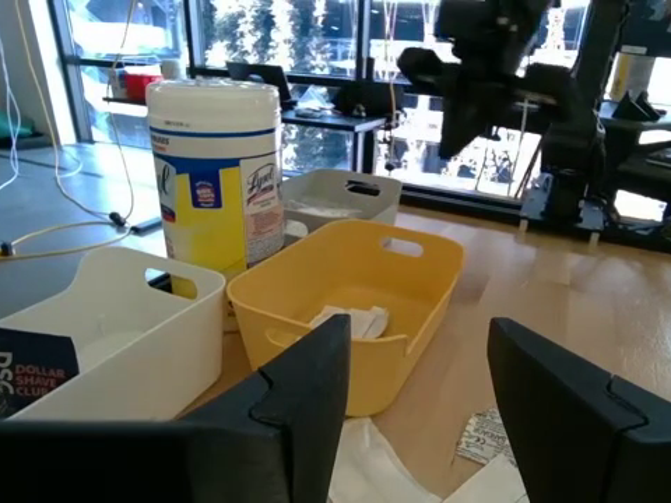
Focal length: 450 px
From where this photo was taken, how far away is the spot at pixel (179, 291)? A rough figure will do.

Approximately 40 cm

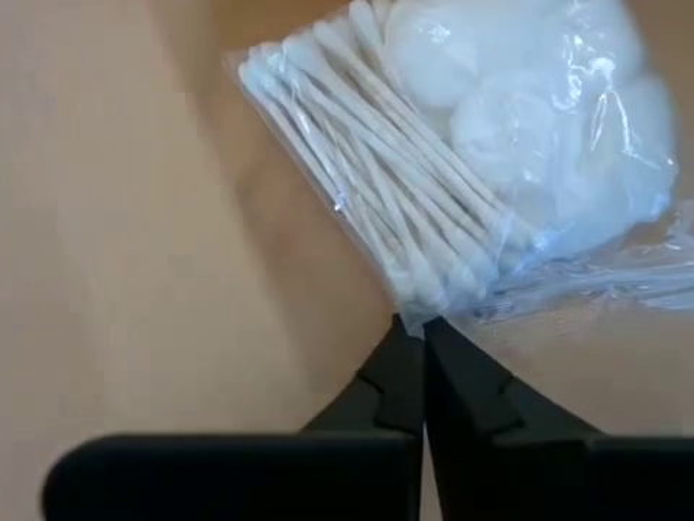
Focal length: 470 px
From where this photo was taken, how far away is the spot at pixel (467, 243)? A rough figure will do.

Approximately 11 cm

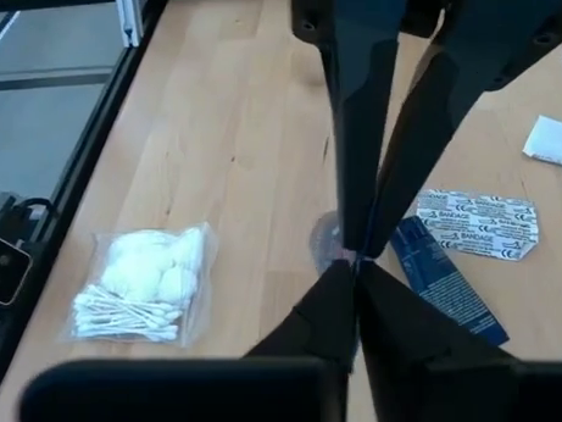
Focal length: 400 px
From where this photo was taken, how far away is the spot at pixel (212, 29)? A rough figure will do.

Approximately 50 cm

